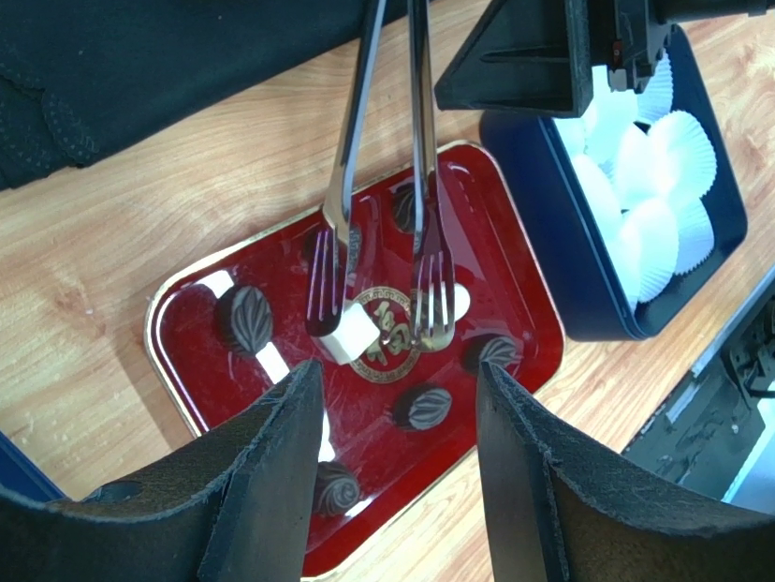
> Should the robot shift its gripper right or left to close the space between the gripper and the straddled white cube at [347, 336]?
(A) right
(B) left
B
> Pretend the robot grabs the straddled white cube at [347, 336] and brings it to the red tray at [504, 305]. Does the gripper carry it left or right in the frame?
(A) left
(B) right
B
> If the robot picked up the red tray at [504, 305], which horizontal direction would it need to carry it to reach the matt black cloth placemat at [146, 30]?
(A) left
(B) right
A
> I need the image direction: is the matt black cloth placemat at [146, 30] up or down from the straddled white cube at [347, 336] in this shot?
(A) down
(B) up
B
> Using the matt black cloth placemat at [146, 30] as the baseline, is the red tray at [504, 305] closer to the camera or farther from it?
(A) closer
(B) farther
B
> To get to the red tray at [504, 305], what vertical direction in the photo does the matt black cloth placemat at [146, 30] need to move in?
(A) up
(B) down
B
